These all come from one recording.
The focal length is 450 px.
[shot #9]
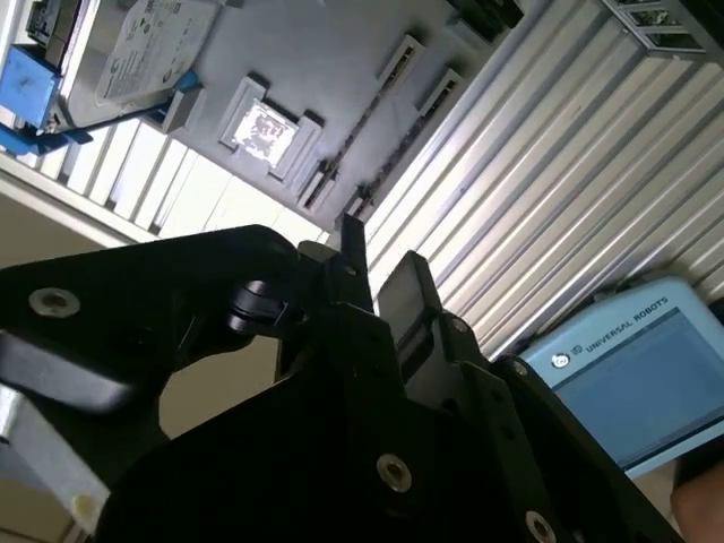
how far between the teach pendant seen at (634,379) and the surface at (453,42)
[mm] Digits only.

351

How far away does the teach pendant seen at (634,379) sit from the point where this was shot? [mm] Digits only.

427

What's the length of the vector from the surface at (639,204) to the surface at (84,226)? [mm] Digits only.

475

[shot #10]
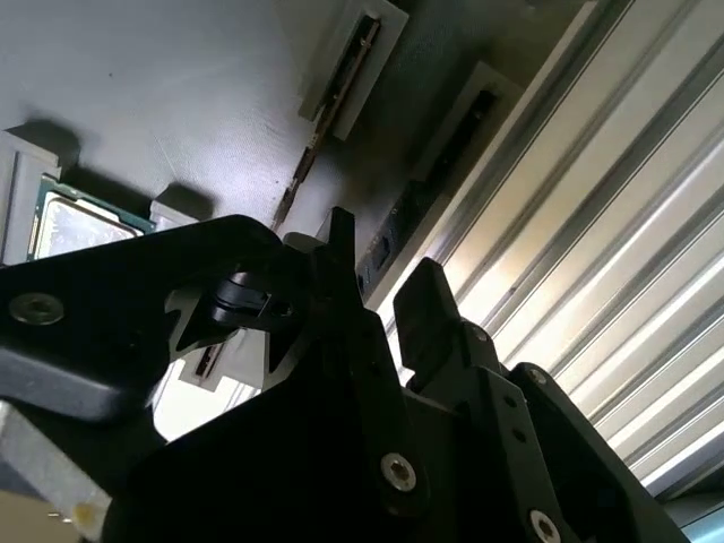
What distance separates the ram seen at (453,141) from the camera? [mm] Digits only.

125

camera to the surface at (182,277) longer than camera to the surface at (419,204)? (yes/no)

No

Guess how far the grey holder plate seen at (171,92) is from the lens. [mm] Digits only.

137

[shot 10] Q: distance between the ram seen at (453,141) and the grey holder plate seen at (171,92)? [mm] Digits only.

87

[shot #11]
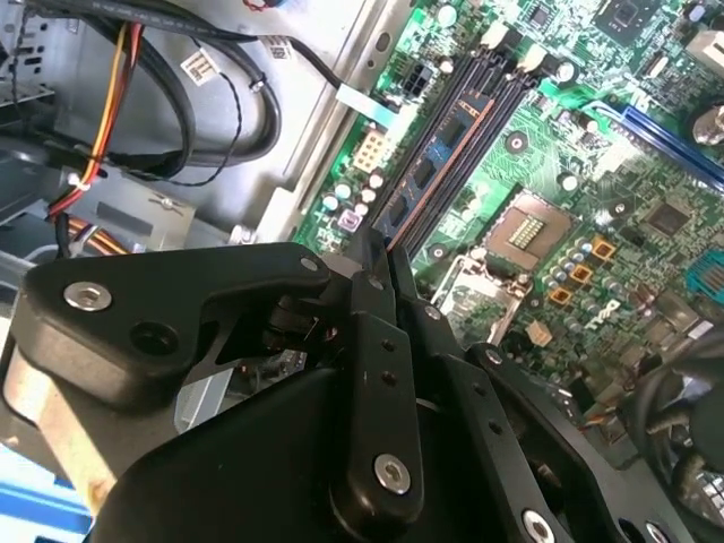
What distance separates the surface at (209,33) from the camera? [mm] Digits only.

193

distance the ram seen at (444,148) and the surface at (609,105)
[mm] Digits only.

86

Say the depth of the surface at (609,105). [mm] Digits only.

227

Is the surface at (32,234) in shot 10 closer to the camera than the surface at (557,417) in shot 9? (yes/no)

No

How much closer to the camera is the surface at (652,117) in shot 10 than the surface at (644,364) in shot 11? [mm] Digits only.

137

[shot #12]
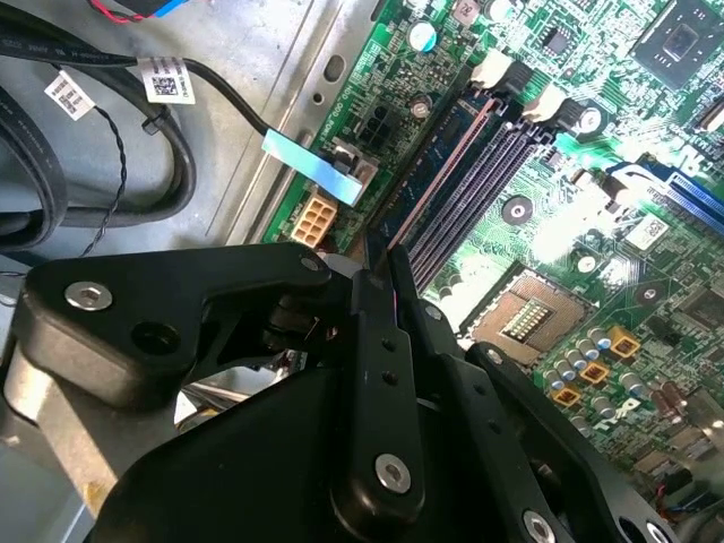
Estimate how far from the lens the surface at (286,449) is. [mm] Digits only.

68

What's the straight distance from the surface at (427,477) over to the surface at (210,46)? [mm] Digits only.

156

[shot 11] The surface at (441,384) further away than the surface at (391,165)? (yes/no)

No

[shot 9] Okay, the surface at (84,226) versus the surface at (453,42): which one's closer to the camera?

surface at (453,42)

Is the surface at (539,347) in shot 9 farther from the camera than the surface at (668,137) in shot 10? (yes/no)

Yes

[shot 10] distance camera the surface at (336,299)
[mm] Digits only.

103

